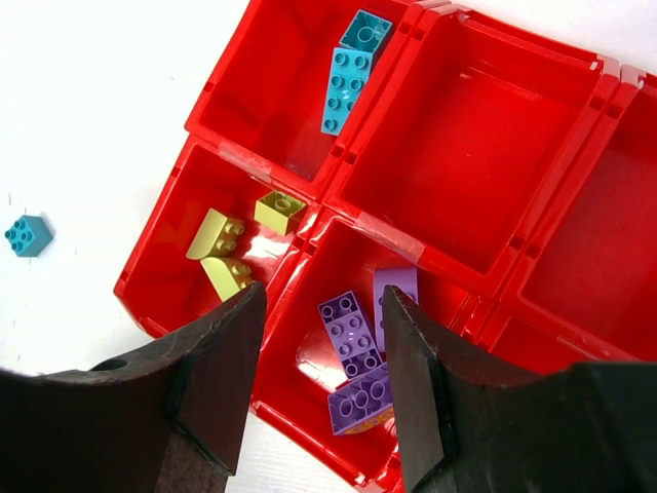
* **pixel of the loose teal lego:** x=28, y=235
